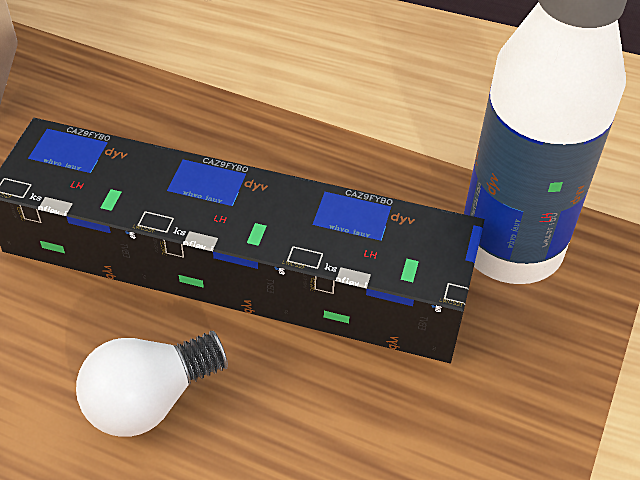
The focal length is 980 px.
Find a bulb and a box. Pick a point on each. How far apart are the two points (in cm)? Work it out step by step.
Bulb: at (142, 380), depth ≈ 35.9 cm
Box: at (240, 237), depth ≈ 39.5 cm
Offset across the image ≈ 6.2 cm
Depth offset = 39.5 - 35.9 = 3.6 cm
Distance = √(offset across the image² + depth offset²) = √(6.2² + 3.6²) = 7.2 cm
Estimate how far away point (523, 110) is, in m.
0.36
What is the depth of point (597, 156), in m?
0.38
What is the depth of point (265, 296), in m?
0.41
